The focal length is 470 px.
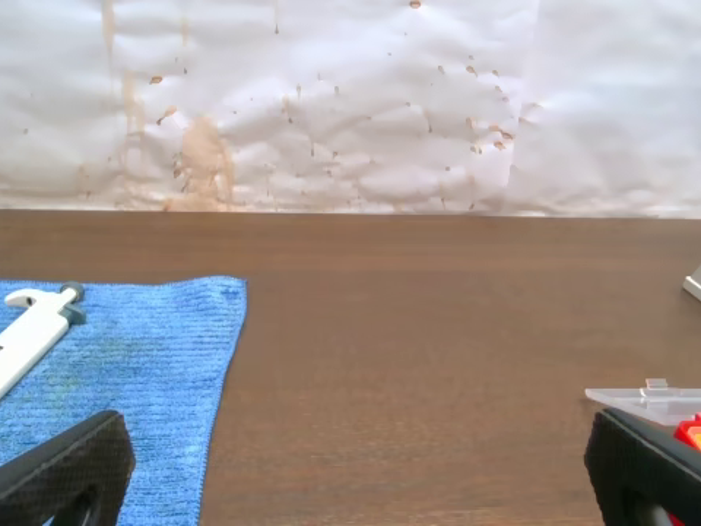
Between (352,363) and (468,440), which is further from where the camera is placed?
(352,363)

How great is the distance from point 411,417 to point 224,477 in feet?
0.424

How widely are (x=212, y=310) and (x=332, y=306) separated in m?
0.107

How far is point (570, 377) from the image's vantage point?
0.373 metres

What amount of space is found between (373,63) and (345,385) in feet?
1.259

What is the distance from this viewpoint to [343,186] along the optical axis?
61.8 centimetres

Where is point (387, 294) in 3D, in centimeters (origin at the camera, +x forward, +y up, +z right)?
(46.4, -3.1, 3.6)

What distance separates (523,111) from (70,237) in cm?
55.9

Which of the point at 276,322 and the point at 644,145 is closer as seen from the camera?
the point at 276,322

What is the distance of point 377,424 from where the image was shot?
1.053 ft

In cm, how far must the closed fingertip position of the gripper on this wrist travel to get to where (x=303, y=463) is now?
21.5

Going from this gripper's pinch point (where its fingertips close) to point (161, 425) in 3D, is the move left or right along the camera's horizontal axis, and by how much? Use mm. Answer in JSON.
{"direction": "left", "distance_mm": 122}

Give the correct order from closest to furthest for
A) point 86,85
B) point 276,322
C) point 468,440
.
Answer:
point 468,440
point 276,322
point 86,85

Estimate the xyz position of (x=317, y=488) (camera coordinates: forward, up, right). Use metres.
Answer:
(0.277, -0.133, -0.019)

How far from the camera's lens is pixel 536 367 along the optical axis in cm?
38.1

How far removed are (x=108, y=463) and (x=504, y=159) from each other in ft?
1.994

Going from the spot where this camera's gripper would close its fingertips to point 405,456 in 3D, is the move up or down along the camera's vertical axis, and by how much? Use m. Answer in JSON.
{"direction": "down", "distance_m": 0.087}

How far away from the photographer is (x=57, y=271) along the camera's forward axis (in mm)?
467

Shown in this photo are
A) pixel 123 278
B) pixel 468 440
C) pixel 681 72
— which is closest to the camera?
pixel 468 440

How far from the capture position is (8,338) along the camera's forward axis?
33.8cm

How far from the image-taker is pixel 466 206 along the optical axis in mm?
644

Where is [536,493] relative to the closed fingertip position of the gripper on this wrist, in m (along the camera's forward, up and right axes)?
(0.185, -0.102, 0.112)

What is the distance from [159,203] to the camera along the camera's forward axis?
609 mm

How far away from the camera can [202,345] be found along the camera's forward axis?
377mm

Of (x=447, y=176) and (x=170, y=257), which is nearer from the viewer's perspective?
(x=170, y=257)

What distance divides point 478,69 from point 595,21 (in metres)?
0.146

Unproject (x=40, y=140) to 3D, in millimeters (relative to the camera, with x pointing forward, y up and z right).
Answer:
(563, 147, -373)
